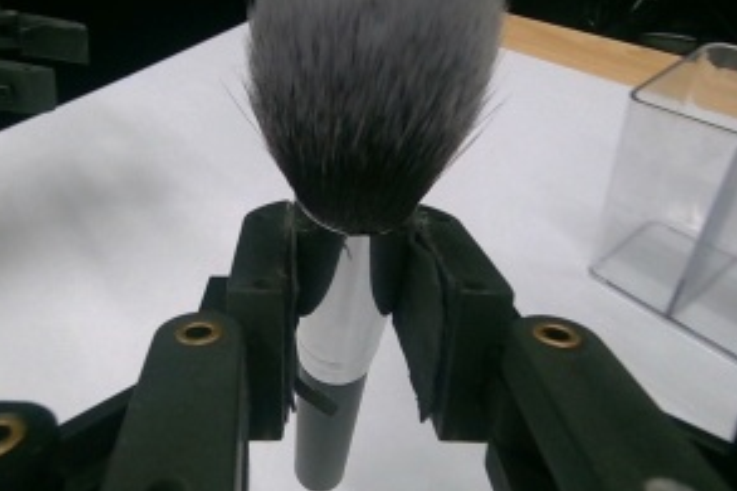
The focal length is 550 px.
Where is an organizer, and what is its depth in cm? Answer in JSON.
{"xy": [718, 242], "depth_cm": 21.2}
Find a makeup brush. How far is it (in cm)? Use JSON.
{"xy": [376, 13], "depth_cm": 6.4}
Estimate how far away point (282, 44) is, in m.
0.067
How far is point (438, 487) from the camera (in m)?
0.217
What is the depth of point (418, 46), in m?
0.065
